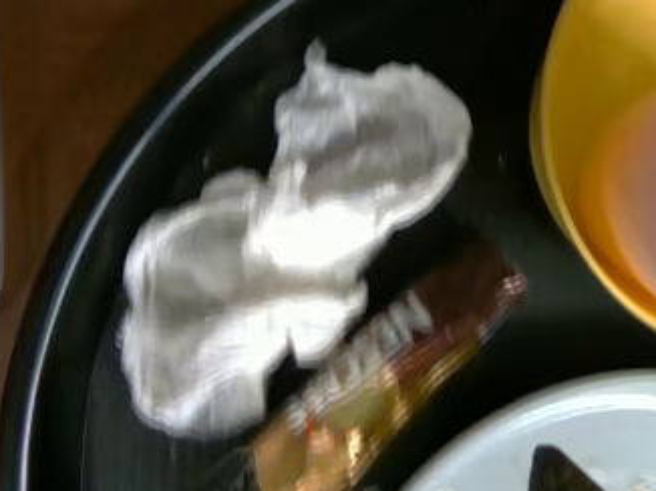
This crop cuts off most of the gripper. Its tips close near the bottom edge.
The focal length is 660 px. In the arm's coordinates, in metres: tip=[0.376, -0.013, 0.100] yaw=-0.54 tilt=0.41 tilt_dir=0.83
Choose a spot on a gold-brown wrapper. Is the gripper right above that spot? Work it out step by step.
Gold-brown wrapper: pixel (381, 381)
Going straight down, the gripper lands at: (366, 347)
Offset right in the image ~ 0.005 m
Offset up in the image ~ -0.010 m
Image right, in the arm's axes = (cos(yaw), sin(yaw)) = (cos(-0.54), sin(-0.54)) = (0.858, -0.514)
Image up, in the arm's axes = (-sin(yaw), cos(yaw)) = (0.514, 0.858)
Move = offset right * image right + offset up * image up = 0.005 * (0.858, -0.514) + (-0.010) * (0.514, 0.858) = (-0.001, -0.011) m
Target = tip + move = (0.376, -0.013) + (-0.001, -0.011) = (0.375, -0.024) m
Length of the move = sqrt((-0.001)**2 + (-0.011)**2) = 0.011 m
Lined up (within 0.02 m)? 0.011 < 0.02, so yes
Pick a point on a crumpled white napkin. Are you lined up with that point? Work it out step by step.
Crumpled white napkin: pixel (298, 232)
Going straight down, the gripper lands at: (366, 347)
Offset right in the image ~ -0.018 m
Offset up in the image ~ 0.034 m
Image right, in the arm's axes = (cos(yaw), sin(yaw)) = (cos(-0.54), sin(-0.54)) = (0.858, -0.514)
Image up, in the arm's axes = (-sin(yaw), cos(yaw)) = (0.514, 0.858)
Move = offset right * image right + offset up * image up = -0.018 * (0.858, -0.514) + 0.034 * (0.514, 0.858) = (0.002, 0.038) m
Target = tip + move = (0.376, -0.013) + (0.002, 0.038) = (0.378, 0.025) m
Length of the move = sqrt(0.002**2 + 0.038**2) = 0.038 m
Lined up (within 0.02 m)? 0.038 >= 0.02, so no
